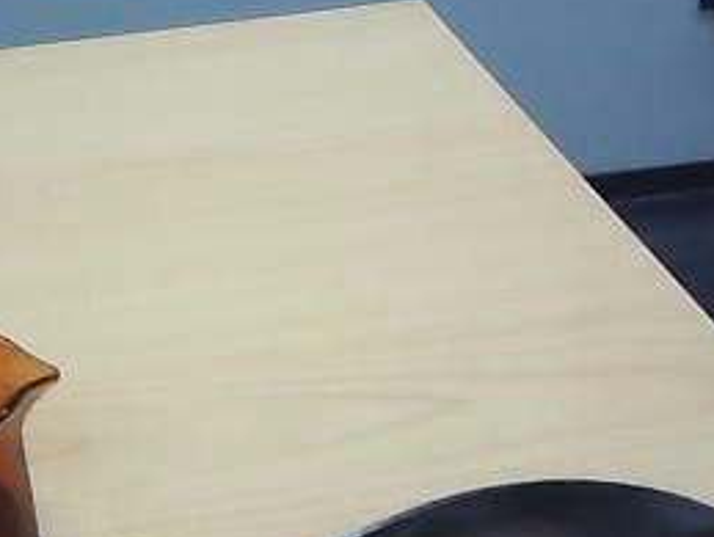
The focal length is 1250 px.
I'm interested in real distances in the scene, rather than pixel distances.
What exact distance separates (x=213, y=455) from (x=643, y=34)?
1.561 metres

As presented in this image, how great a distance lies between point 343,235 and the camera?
0.485 meters

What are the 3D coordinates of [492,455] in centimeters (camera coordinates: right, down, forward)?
(3.8, 5.4, 36.7)

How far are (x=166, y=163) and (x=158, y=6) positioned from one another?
1.024 m

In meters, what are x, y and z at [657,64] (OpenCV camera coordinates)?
(0.416, -0.285, 1.852)

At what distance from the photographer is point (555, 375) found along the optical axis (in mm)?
402

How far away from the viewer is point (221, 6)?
1553mm

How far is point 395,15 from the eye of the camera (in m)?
0.704

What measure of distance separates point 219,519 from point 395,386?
8.0 cm

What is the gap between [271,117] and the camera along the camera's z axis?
0.587 meters

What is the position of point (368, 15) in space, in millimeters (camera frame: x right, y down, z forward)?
(5, -140, 706)

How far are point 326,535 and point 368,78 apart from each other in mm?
332

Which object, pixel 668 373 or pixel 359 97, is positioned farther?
pixel 359 97

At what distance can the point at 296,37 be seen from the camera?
26.75 inches

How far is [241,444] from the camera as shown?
371mm

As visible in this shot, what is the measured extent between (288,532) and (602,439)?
0.321 ft

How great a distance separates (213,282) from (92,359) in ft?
0.203

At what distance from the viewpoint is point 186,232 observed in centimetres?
49.0

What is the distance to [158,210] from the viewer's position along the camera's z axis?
507 mm
